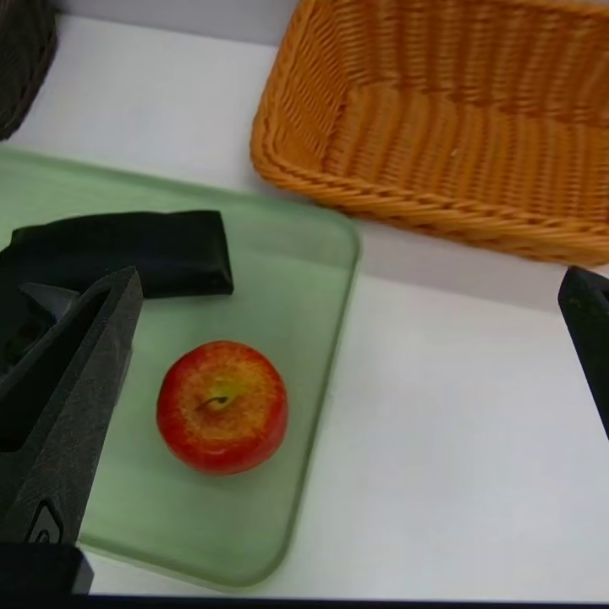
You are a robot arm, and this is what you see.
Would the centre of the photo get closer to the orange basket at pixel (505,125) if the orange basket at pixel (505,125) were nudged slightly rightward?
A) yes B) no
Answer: B
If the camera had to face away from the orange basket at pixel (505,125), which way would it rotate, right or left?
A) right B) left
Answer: B
